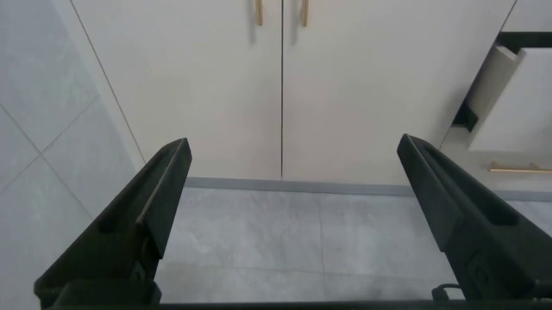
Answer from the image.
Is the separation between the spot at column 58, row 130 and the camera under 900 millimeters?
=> yes
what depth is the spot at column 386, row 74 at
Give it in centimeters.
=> About 63.2 centimeters from the camera.
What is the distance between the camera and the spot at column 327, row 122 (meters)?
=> Around 0.737 meters.
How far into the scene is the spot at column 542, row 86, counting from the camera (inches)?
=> The spot at column 542, row 86 sits about 21.7 inches away.
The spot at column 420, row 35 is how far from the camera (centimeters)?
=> 57.0 centimeters.
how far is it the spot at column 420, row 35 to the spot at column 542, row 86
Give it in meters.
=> Close to 0.259 meters.
